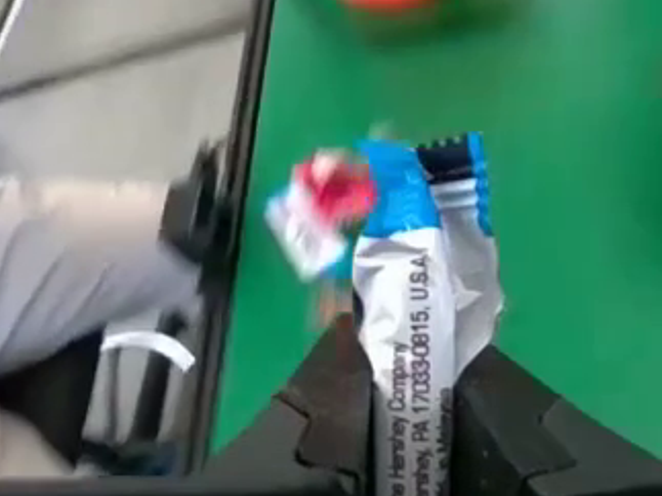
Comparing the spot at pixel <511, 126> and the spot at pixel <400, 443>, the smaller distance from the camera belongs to the spot at pixel <400, 443>.
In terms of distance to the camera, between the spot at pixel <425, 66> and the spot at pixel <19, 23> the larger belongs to the spot at pixel <19, 23>.
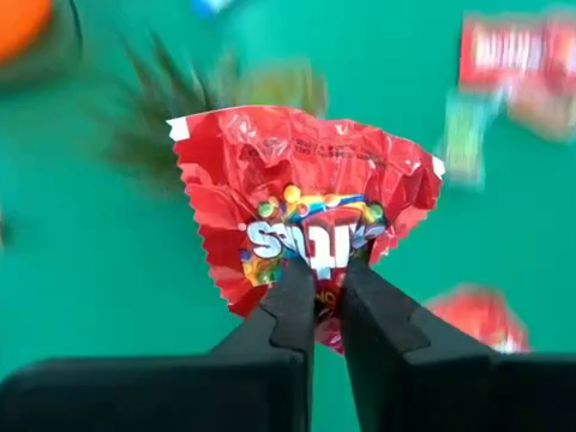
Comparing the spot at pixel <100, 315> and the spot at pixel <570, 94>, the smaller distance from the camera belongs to the spot at pixel <100, 315>.
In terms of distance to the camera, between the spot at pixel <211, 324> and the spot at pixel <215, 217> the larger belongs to the spot at pixel <211, 324>.
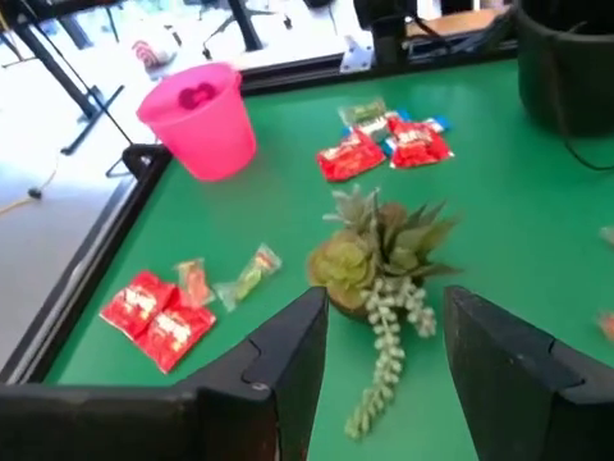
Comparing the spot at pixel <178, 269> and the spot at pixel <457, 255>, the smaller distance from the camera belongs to the spot at pixel <457, 255>.
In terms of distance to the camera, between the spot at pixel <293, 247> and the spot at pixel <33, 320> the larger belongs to the spot at pixel <33, 320>.
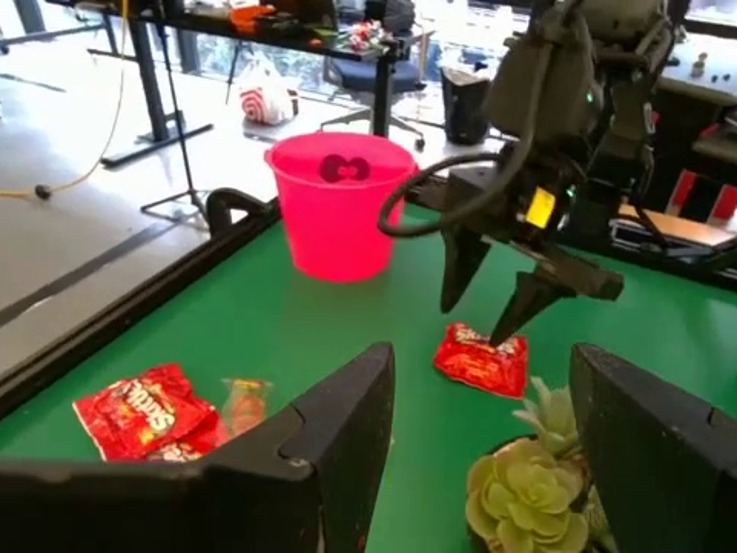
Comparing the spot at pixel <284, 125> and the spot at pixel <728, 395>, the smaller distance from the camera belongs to the spot at pixel <728, 395>.
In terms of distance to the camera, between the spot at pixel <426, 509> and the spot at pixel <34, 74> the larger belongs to the spot at pixel <34, 74>.
